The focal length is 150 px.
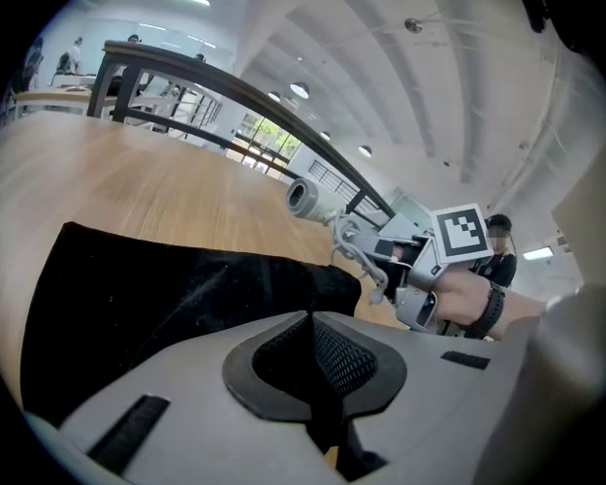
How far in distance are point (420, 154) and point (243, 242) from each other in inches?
252.48

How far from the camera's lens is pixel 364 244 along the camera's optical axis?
0.668 ft

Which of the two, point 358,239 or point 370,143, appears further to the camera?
point 370,143

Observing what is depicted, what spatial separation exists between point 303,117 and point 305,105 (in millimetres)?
635

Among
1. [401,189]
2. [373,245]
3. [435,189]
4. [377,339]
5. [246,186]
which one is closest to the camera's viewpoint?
[377,339]

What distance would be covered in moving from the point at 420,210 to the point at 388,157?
2500 millimetres

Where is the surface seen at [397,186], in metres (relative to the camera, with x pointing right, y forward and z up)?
(3.588, 4.807, 2.131)

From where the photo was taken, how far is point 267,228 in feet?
0.891

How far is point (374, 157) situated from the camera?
5.161 metres

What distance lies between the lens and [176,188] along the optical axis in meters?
0.193

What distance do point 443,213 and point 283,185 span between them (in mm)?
535

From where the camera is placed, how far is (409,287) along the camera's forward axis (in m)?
0.150

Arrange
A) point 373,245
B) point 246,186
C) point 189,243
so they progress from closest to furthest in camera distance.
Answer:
1. point 189,243
2. point 373,245
3. point 246,186

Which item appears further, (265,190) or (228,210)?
(265,190)

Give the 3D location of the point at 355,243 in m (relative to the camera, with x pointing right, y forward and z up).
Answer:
(0.080, 0.216, -0.002)

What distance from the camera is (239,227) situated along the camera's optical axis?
22.5cm

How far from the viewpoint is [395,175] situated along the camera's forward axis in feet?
15.609

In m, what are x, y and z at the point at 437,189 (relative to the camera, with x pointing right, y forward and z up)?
(4.595, 3.744, 1.795)

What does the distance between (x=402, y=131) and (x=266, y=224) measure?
607.2cm

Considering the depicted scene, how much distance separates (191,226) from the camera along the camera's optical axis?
0.167 meters

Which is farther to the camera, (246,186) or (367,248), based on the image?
(246,186)

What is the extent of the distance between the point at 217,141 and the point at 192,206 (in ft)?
1.583

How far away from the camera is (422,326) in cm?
13.3
